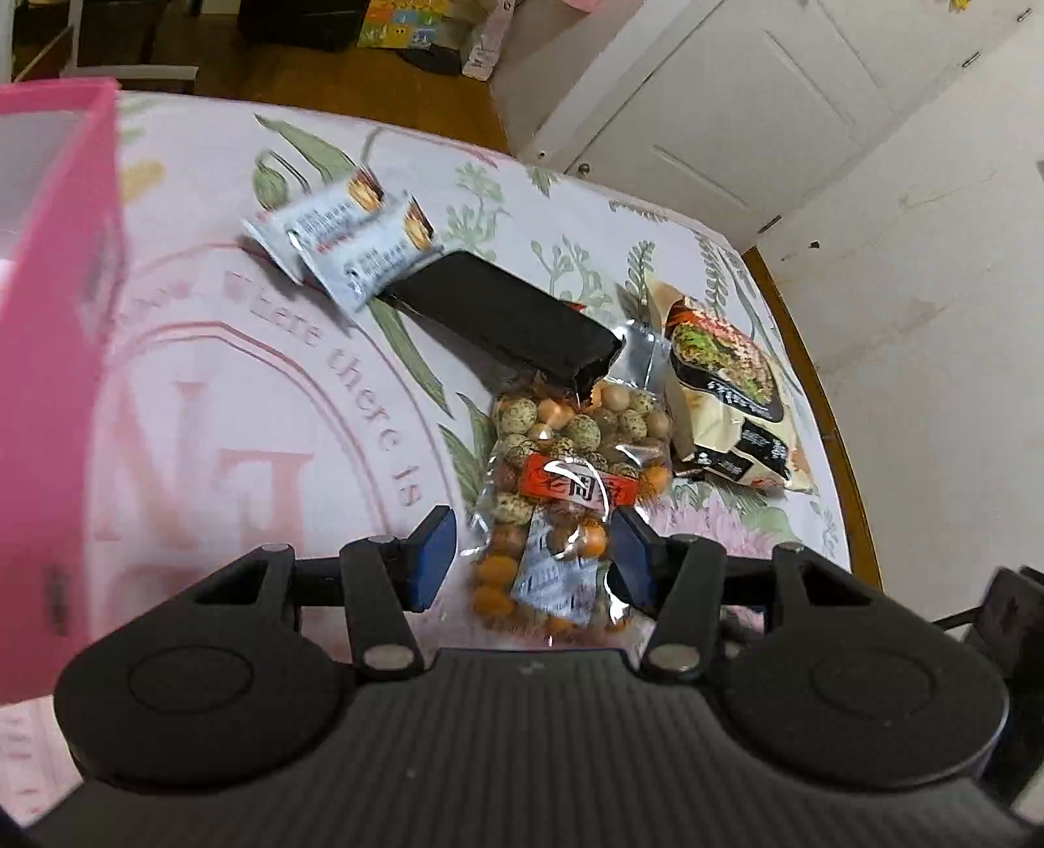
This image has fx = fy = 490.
The long black packet: how long in metres?
0.118 m
Guess how far the long black packet is from the lens. (Unit: metres)
0.249 m
From the camera, how far is the flowered cloth in metres?
0.194 m
